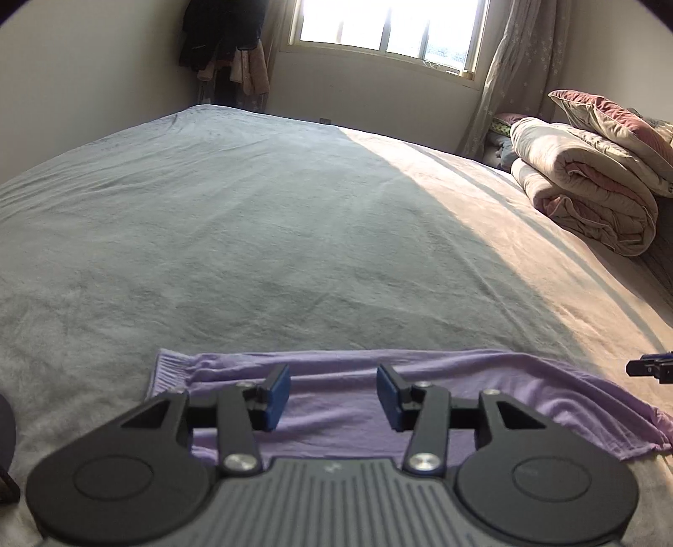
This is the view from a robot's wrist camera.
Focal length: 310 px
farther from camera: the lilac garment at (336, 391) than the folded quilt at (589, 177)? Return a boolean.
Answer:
False
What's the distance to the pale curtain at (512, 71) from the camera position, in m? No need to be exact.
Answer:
1.45m.
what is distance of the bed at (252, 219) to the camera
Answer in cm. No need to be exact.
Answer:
41cm.
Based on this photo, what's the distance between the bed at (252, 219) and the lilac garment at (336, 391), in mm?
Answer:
275mm.
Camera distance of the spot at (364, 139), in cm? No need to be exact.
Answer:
106cm.
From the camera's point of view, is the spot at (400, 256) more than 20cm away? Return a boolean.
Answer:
True
